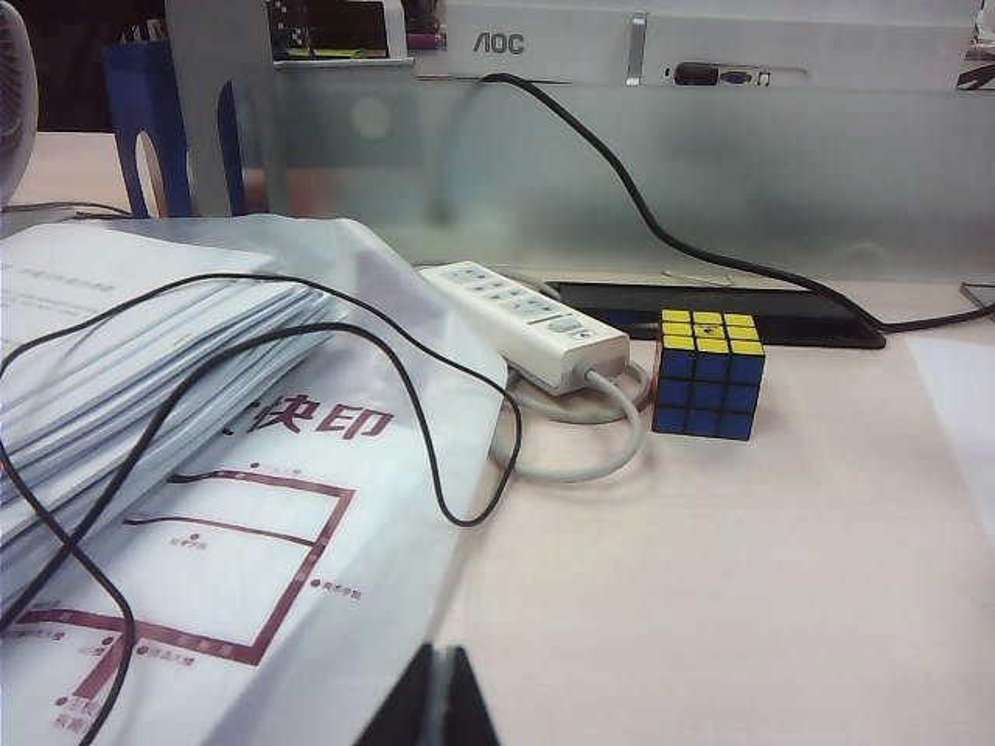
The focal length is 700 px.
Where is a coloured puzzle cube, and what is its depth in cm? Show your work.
Pixel: (708, 372)
Edges: (705, 436), (714, 311)
Size in the image = sqrt((714 - 705)^2 + (436 - 311)^2) = 125 px
Actual size: about 7.9 cm
Distance from the camera = focal length * actual size / size in the image = 700 * 7.9 / 125 = 44.2 cm
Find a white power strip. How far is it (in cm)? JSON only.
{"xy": [529, 322], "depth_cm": 46.8}
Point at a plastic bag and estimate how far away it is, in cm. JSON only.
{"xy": [188, 468], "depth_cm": 34.1}
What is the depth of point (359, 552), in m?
0.302
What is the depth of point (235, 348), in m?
0.363
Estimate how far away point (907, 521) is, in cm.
36.0
